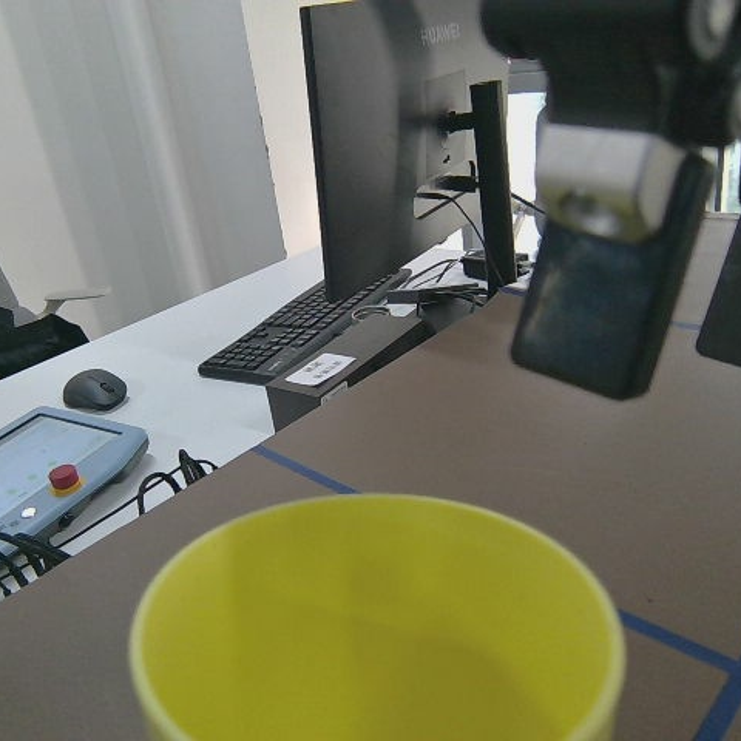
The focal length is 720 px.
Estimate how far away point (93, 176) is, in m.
2.344
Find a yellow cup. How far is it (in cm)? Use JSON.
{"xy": [365, 616], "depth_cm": 14.1}
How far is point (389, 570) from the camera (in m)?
0.139
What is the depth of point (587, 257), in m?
0.128
